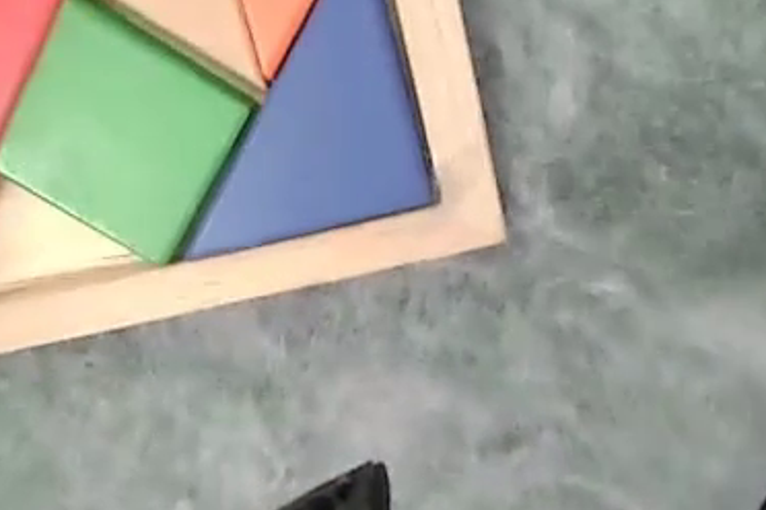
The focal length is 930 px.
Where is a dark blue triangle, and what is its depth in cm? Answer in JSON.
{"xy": [332, 155], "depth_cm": 16.9}
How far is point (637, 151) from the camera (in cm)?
17.7
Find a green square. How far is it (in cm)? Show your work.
Position in the image: (122, 130)
Edges: (69, 212), (166, 47)
Size in pixels = sqrt((166 - 69)^2 + (212 - 47)^2) = 191 px
Actual size: about 3.6 cm
Distance from the camera = focal length * actual size / size in pixels = 930 * 3.6 / 191 = 17.5 cm
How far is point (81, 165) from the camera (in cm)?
16.9
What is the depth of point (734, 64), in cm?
17.1
